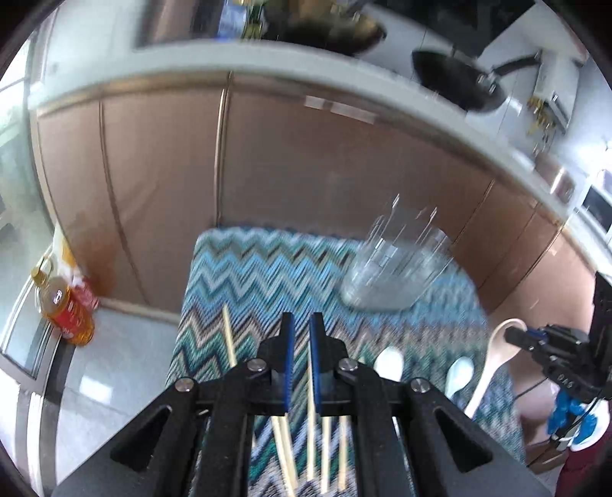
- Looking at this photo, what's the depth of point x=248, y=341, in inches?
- 11.5 in.
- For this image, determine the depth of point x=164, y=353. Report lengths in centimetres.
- 65.6 cm.
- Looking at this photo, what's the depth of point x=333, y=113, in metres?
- 0.315 m.
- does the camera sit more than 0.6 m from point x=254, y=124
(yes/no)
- No.
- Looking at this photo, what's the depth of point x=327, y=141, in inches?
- 13.8 in.
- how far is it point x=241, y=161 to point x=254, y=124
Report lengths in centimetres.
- 7.2 cm.
